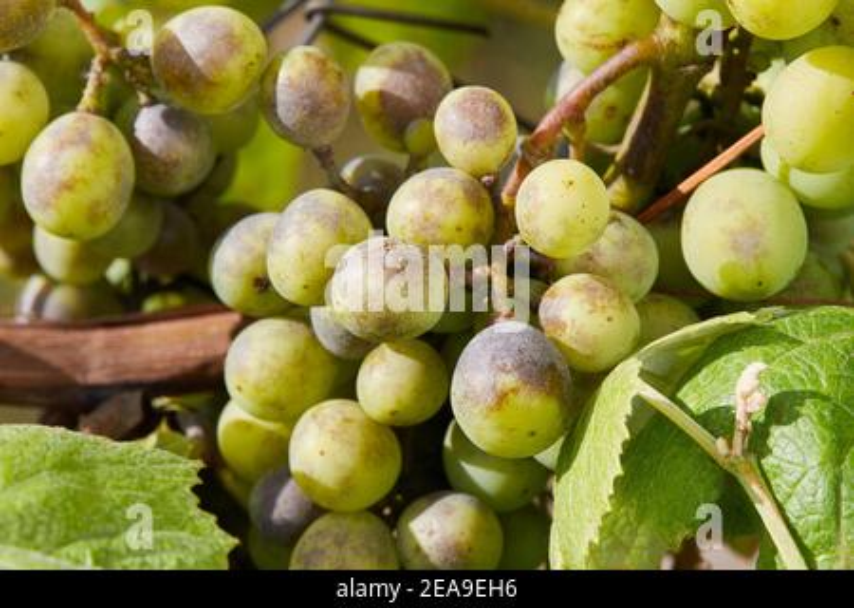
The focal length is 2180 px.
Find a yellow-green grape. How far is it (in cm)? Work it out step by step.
Position in the image: (513, 392)
Opposite edges: (500, 323), (524, 456)
Apparent size = √((524 - 500)² + (456 - 323)²) = 135 px
Actual size ≈ 1.6 cm
Distance from the camera = focal length × actual size / apparent size = 2180 × 1.6 / 135 = 25.8 cm
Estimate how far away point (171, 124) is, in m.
0.287
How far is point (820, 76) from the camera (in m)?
0.252
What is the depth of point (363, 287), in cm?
25.1
